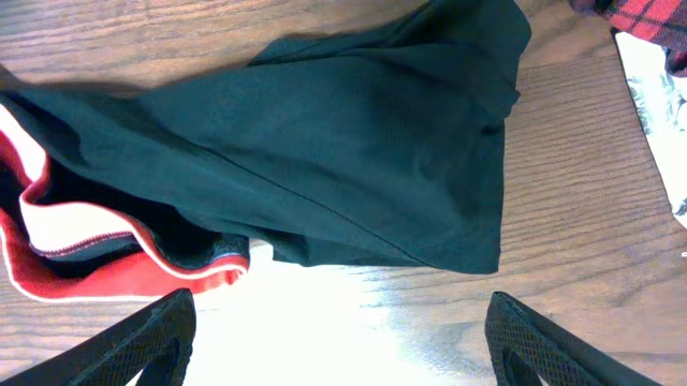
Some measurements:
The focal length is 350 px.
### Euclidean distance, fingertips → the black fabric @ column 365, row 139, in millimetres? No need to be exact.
150 millimetres

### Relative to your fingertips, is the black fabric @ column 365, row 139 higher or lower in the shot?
Higher

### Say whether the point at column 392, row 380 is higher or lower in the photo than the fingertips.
Lower

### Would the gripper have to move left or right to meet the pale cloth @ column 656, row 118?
Right

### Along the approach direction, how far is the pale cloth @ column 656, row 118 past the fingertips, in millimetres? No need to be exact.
161 millimetres

